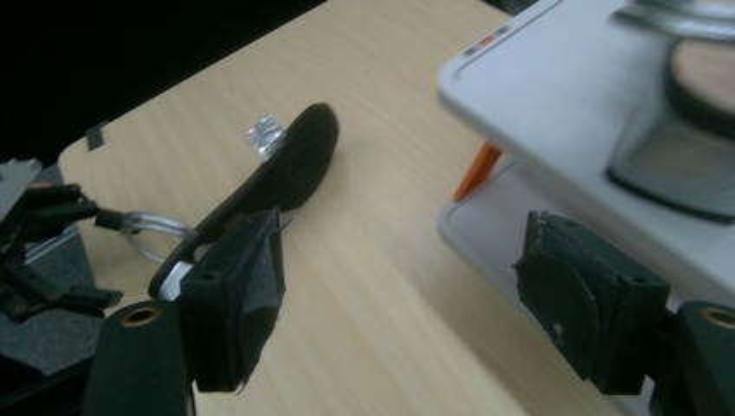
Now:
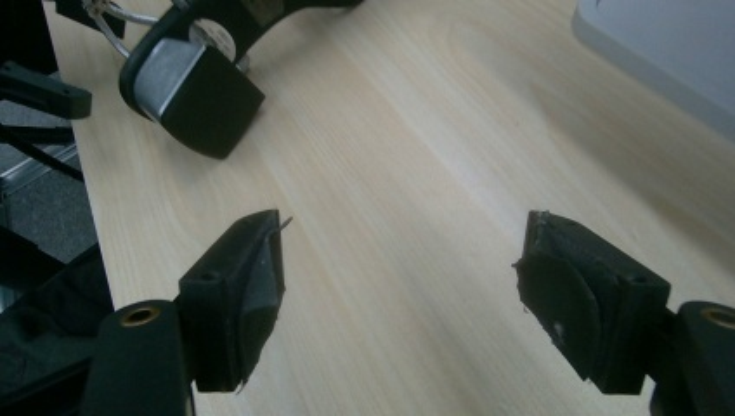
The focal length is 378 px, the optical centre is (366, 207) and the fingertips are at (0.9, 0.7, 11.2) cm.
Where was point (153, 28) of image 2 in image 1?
[172, 254]
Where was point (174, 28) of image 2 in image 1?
[186, 254]
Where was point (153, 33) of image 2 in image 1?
[172, 258]
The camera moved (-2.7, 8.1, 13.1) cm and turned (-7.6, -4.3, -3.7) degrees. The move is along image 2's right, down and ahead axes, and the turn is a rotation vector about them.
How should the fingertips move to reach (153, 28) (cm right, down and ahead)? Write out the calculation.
Match in image 1: (172, 254)
Lens distortion: small
Without the rotation = (172, 254) rotated by (7.6, 4.3, 3.7) degrees = (207, 192)
Parallax in y = 192 - 28 = 164 px
Pixels from centre = 192 - 207 = -15 px
Depth = (focal length · move down - pixels from centre · move ahead) / parallax = (378 · 8.1 - (-15) · 13.1) / 164 = (3061.8 - (-196.5)) / 164 = 3258.3 / 164 = 19.9 cm
Right of the camera ≈ -11.4 cm
Down from the camera ≈ -9.5 cm
Offset = (right, down, depth) - fingertips = (-11.4, -9.5, 19.9) - (0.9, 0.7, 11.2) = (-12.3, -10.2, 8.7) cm
Is that point where the fingertips would close? no
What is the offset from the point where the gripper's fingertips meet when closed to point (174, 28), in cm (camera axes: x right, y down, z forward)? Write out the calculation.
Match in image 1: (186, 254)
Lens distortion: small
Without the rotation = (186, 254) rotated by (7.6, 4.3, 3.7) degrees = (220, 193)
Parallax in y = 193 - 28 = 165 px
Pixels from centre = 193 - 207 = -14 px
Depth = (focal length · move down - pixels from centre · move ahead) / parallax = (378 · 8.1 - (-14) · 13.1) / 165 = (3061.8 - (-183.4)) / 165 = 3245.2 / 165 = 19.7 cm
Right of the camera ≈ -10.2 cm
Down from the camera ≈ -9.4 cm
Offset = (right, down, depth) - fingertips = (-10.2, -9.4, 19.7) - (0.9, 0.7, 11.2) = (-11.1, -10.1, 8.5) cm
Is that point where the fingertips would close? no
